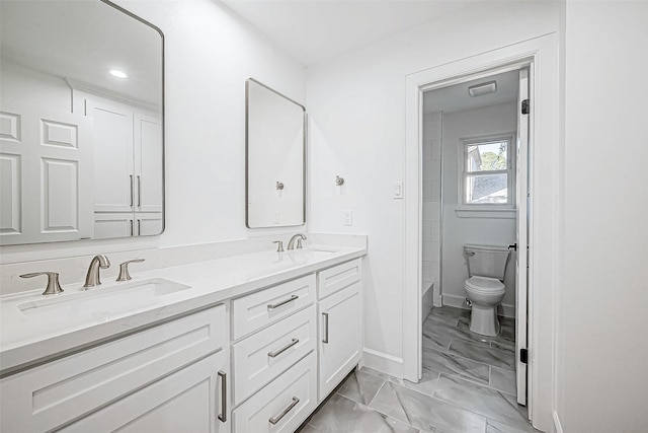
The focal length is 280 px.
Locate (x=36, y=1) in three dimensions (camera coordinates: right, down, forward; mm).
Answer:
(-1067, -798, 1048)

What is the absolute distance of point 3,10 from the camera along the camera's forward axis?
38.2 inches

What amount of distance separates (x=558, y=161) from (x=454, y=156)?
6.88 ft

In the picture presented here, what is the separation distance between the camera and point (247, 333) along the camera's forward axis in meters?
1.15

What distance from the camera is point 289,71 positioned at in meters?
2.24

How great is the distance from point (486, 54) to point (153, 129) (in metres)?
1.91

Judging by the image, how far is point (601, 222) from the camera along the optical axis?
123cm

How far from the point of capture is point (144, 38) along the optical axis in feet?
4.39

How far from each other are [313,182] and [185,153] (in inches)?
43.0

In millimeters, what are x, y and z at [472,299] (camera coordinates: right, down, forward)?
(1436, 804, 2729)

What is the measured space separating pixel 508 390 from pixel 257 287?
5.94 feet

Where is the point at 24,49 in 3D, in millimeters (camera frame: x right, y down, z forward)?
(-1088, -607, 1024)

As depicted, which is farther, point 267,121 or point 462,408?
point 267,121

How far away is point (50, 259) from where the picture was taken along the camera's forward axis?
1072 mm

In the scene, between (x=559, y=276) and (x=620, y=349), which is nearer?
(x=620, y=349)

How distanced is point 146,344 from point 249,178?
4.03ft

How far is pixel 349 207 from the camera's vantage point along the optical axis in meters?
2.20

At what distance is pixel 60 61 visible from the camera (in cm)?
110

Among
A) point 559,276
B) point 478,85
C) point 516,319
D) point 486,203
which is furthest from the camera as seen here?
point 486,203

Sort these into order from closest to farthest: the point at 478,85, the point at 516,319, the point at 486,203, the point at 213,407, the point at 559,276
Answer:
the point at 213,407
the point at 559,276
the point at 516,319
the point at 478,85
the point at 486,203

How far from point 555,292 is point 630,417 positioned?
540mm

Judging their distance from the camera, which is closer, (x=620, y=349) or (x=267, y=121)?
(x=620, y=349)

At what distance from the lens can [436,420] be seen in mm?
1575
